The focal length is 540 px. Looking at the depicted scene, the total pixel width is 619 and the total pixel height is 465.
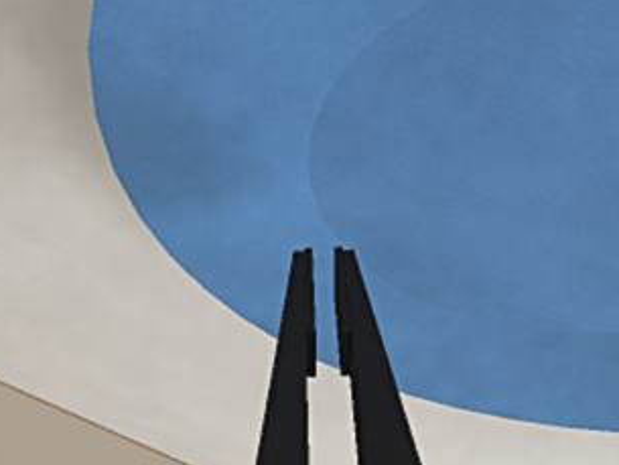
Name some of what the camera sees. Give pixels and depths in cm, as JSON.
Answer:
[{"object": "plate", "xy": [565, 63], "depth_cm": 10.4}]

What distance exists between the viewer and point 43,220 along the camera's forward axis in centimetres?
22.1

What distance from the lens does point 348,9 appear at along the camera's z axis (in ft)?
0.337

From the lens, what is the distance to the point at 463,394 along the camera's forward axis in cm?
21.7

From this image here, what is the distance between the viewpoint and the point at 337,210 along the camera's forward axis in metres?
0.160

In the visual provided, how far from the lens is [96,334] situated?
323 millimetres

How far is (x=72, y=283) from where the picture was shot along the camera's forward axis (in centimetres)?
26.8

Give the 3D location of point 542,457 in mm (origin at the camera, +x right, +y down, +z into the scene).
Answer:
(132, 127, 308)

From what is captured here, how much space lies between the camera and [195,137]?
0.135 meters

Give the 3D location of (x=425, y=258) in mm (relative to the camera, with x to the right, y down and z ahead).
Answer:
(36, 8, 170)

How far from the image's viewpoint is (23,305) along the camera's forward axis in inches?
12.33
